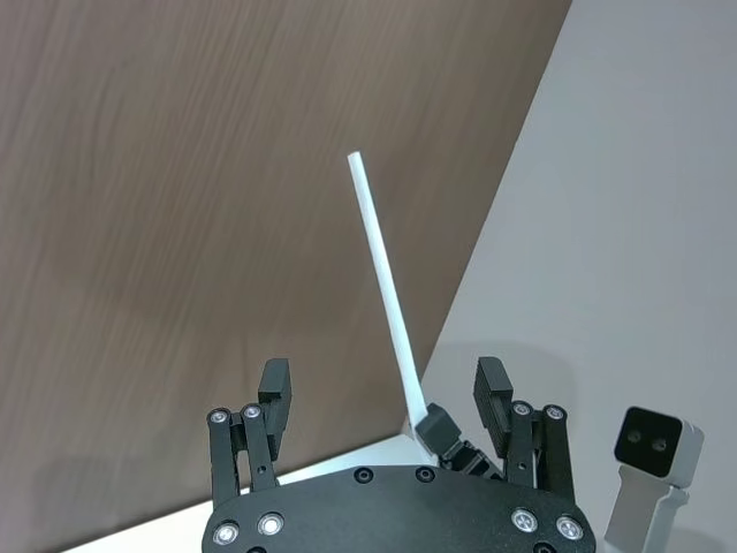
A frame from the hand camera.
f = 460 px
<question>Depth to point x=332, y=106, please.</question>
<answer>About 41.7cm.</answer>
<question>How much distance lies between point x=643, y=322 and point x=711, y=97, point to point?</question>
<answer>It comes to 27.4cm.</answer>
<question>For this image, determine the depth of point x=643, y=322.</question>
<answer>Estimated at 55.4cm.</answer>
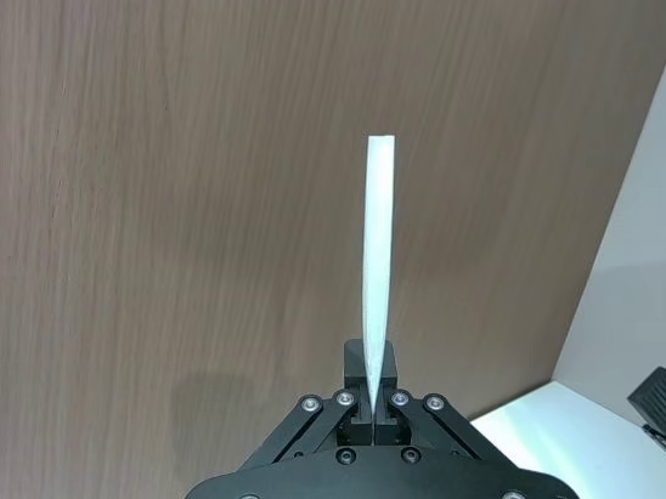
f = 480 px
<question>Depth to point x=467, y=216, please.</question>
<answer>About 40.2cm.</answer>
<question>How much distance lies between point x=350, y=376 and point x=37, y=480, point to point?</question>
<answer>It comes to 18.7cm.</answer>
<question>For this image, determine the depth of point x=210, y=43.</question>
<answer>Estimated at 22.8cm.</answer>
